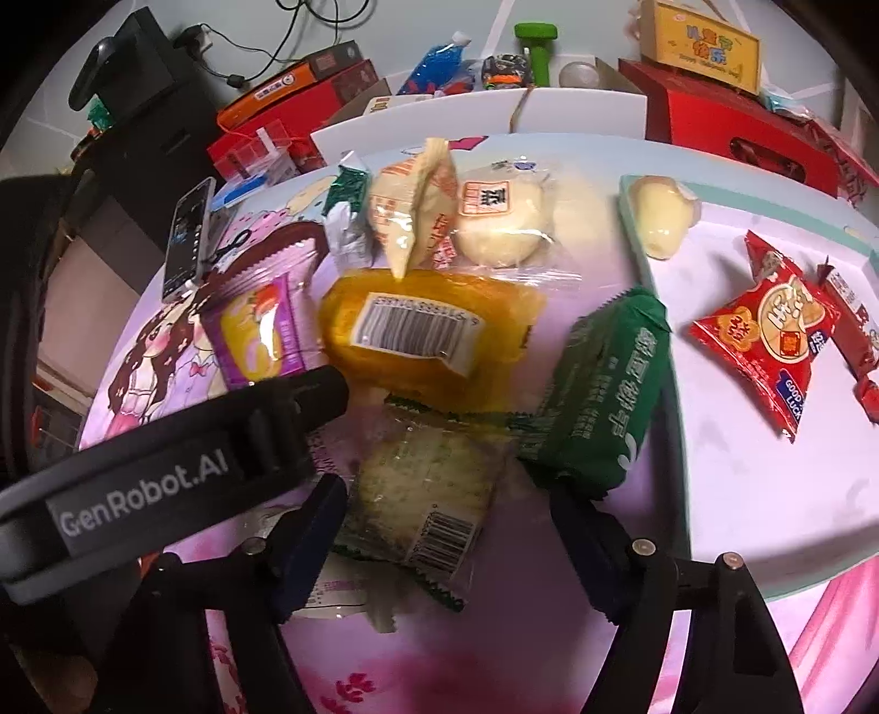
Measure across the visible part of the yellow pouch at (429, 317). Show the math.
Real span ≈ 5.5 cm
Edges: (413, 398), (438, 272)
Span in the image = √((438 - 413)² + (398 - 272)²) = 128 px
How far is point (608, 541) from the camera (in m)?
0.07
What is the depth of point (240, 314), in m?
0.11
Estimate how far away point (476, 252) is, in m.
0.16
